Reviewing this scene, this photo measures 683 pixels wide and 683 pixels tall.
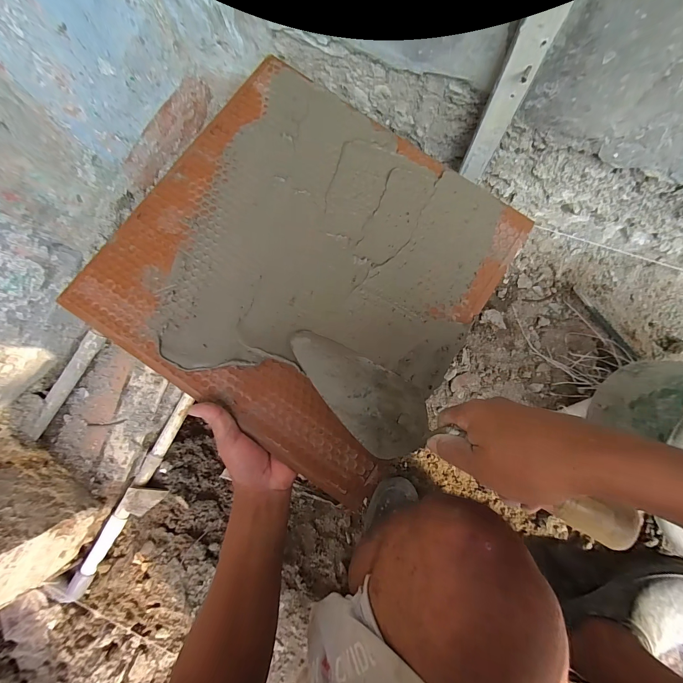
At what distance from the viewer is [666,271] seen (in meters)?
0.528

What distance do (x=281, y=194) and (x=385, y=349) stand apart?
0.730ft

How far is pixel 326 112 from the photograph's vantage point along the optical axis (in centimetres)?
38.9

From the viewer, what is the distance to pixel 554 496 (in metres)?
0.191

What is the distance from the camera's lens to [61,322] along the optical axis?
535mm

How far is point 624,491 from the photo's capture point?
0.576 feet

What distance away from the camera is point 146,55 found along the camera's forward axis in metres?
0.442

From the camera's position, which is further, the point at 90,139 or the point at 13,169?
the point at 90,139

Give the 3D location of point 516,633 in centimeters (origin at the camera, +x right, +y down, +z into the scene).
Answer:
(10.4, 17.4, 18.5)

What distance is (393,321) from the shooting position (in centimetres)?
35.3

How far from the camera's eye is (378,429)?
0.299m

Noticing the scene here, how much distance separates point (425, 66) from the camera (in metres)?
0.373

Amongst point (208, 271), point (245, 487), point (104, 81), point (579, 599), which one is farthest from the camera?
point (579, 599)

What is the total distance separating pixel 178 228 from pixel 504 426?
15.20 inches

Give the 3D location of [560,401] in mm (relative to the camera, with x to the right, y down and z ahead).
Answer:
(367, 101, 520)

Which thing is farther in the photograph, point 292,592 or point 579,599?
point 292,592

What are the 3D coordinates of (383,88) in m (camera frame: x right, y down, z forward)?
(0.058, -0.348, 0.426)

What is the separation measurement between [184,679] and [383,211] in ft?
1.719

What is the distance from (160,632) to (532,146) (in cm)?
99.5

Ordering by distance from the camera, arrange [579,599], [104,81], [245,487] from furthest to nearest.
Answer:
[579,599]
[104,81]
[245,487]

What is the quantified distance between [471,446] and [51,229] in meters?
0.616

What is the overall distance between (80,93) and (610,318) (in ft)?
2.832
